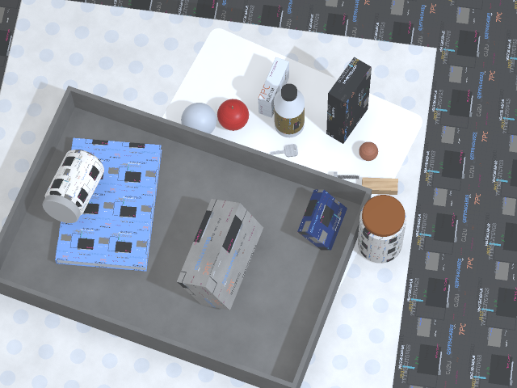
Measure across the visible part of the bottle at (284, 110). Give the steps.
Physical size ≈ 5.5 cm
Opposite edges: (274, 110), (304, 110)
Size in pixels = 304 - 274 = 30 px
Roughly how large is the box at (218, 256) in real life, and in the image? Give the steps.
Physical size ≈ 19.1 cm
Opposite edges: (200, 302), (241, 204)
Size in pixels = sqrt((241 - 200)^2 + (302 - 204)^2) = 106 px
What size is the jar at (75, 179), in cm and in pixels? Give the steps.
Physical size ≈ 13.5 cm
Opposite edges: (56, 219), (89, 153)
Size in pixels = sqrt((89 - 56)^2 + (219 - 153)^2) = 74 px
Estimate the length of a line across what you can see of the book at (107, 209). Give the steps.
Physical size ≈ 24.5 cm
Opposite edges: (100, 266), (116, 141)
Size in pixels = sqrt((116 - 100)^2 + (266 - 141)^2) = 126 px
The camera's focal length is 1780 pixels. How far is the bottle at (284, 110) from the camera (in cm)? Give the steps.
Distance = focal length * physical size / size in pixels = 1780 * 5.5 / 30 = 326.3 cm
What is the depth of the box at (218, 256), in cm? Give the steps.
Distance = focal length * physical size / size in pixels = 1780 * 19.1 / 106 = 320.7 cm
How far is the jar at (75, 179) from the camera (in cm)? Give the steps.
Distance = focal length * physical size / size in pixels = 1780 * 13.5 / 74 = 324.7 cm
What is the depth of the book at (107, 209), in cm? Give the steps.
Distance = focal length * physical size / size in pixels = 1780 * 24.5 / 126 = 346.1 cm
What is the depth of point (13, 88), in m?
3.406
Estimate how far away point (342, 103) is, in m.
3.188
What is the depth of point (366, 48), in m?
3.424
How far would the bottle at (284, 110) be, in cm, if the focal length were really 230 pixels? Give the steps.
Distance = focal length * physical size / size in pixels = 230 * 5.5 / 30 = 42.2 cm
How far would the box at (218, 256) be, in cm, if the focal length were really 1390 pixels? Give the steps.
Distance = focal length * physical size / size in pixels = 1390 * 19.1 / 106 = 250.5 cm
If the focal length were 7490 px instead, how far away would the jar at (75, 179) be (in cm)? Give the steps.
Distance = focal length * physical size / size in pixels = 7490 * 13.5 / 74 = 1366.4 cm
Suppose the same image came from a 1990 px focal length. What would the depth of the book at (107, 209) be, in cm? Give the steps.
Distance = focal length * physical size / size in pixels = 1990 * 24.5 / 126 = 386.9 cm
